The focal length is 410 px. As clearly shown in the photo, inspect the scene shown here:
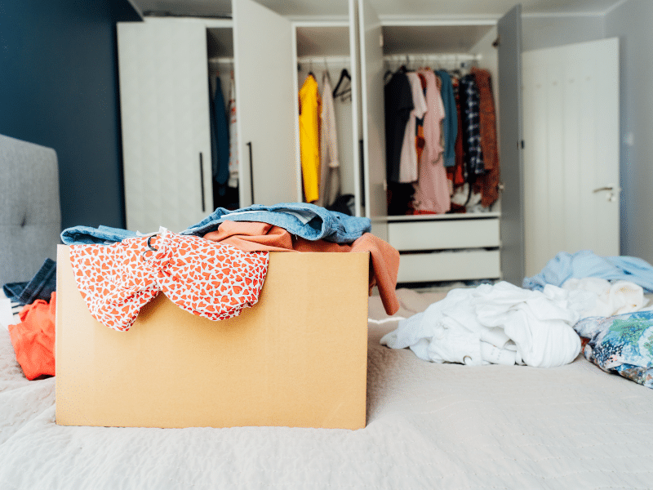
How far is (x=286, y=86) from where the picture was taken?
260cm

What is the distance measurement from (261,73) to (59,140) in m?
1.12

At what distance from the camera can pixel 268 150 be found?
245 centimetres

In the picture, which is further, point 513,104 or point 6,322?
point 513,104

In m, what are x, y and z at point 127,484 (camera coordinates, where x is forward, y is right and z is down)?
(0.52, -0.25, 0.31)

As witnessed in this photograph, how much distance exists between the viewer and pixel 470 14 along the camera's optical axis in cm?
298

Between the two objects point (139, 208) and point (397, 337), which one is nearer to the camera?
point (397, 337)

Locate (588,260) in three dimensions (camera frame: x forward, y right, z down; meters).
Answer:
(1.33, 0.85, 0.05)

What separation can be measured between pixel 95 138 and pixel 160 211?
0.53 metres

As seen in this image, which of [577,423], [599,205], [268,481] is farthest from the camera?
[599,205]

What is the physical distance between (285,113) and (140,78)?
89 cm

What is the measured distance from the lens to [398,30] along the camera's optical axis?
2.86 metres

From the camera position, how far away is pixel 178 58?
2.48 metres

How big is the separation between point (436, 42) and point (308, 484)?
324 cm

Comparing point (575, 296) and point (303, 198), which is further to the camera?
point (303, 198)

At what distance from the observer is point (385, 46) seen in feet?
10.3

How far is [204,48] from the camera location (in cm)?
250

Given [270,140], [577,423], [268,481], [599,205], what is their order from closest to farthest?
[268,481] → [577,423] → [270,140] → [599,205]

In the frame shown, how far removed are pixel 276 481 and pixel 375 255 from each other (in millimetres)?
383

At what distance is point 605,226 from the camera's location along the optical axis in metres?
2.90

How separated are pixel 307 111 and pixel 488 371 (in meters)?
2.24

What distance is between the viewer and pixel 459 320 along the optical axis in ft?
3.13

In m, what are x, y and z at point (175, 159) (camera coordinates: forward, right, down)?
(2.51, -0.93, -0.52)
